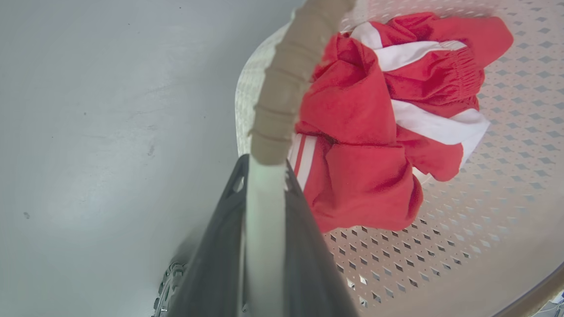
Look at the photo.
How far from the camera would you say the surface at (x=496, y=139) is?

The camera is separated from the surface at (x=496, y=139) by 0.262 m.

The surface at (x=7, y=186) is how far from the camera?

The distance from the camera to the surface at (x=7, y=186) is 0.189 m.

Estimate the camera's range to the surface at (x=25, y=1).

Along the camera's viewing axis, the surface at (x=25, y=1) is 0.150 m out.

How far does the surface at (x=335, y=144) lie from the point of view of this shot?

The range from the camera to the surface at (x=335, y=144) is 0.196 m.

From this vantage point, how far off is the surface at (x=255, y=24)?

Looking through the camera, the surface at (x=255, y=24) is about 0.203 m away.

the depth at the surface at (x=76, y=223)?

In camera coordinates, the surface at (x=76, y=223) has a depth of 0.219 m.

